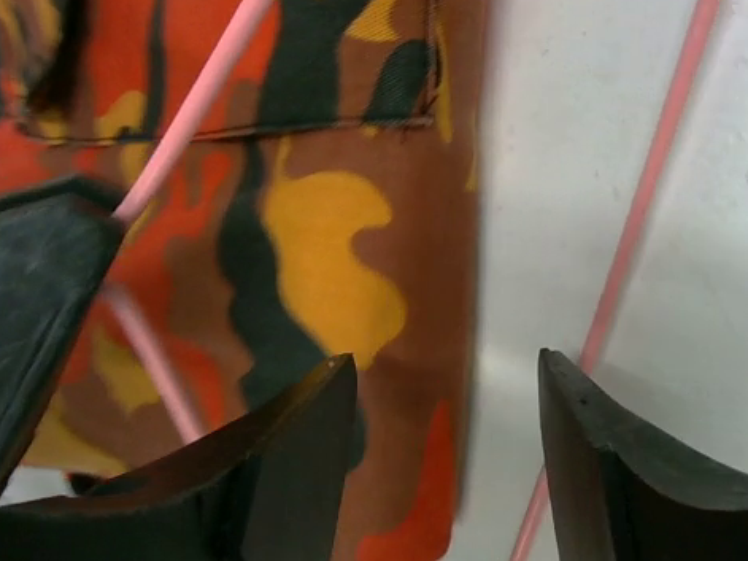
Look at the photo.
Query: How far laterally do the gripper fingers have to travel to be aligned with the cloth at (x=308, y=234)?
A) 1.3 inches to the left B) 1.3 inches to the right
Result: A
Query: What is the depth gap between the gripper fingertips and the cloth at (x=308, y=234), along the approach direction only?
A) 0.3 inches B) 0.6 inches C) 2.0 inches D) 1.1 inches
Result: D
